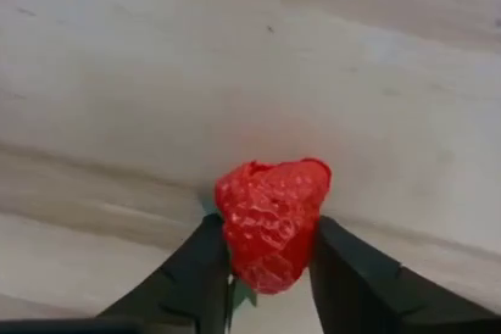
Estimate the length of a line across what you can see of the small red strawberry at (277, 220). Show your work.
True size ≈ 3.3 cm
Edges: (268, 163), (288, 287)
Size in the image = √((288 - 268)² + (287 - 163)²) = 126 px
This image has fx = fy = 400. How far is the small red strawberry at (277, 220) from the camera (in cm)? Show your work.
Depth = focal length · true size / size in the image = 400 · 3.3 / 126 = 10.5 cm
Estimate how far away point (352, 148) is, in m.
0.112
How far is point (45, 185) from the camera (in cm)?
11.6
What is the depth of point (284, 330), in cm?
13.7
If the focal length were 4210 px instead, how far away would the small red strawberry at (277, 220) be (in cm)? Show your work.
Depth = focal length · true size / size in the image = 4210 · 3.3 / 126 = 110.3 cm
